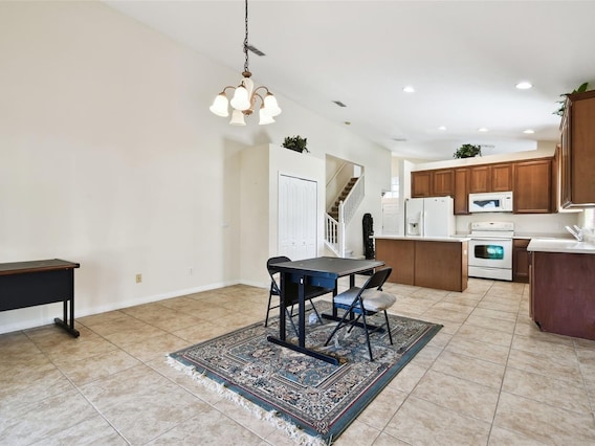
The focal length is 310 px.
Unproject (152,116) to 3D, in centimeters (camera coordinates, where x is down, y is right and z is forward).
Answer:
(-151, -206, 444)

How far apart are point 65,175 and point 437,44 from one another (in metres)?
4.78

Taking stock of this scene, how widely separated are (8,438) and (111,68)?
401 centimetres

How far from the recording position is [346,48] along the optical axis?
169 inches

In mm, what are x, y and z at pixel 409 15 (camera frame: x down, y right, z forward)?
(-2304, 1233, 3502)

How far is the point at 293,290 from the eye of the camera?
3.20 meters

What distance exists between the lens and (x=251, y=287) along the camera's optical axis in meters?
5.45

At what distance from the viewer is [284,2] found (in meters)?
3.48

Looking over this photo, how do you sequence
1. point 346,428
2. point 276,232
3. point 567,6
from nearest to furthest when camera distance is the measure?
1. point 346,428
2. point 567,6
3. point 276,232

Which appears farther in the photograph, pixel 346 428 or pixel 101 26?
pixel 101 26

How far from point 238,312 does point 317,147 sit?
468cm

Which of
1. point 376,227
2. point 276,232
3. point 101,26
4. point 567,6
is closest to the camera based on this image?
point 567,6

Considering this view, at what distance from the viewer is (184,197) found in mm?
4886

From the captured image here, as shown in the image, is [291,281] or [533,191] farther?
[533,191]

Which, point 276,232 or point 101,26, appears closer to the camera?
point 101,26

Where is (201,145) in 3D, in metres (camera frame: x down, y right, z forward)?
(-1.27, -1.56, 5.10)

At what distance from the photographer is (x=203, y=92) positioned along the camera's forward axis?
5.09 m

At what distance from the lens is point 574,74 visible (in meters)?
4.24

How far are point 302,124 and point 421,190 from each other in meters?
3.51

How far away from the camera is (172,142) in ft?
15.4

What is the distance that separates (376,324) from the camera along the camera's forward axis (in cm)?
359

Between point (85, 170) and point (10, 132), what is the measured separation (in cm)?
75

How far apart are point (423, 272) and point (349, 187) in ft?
17.2
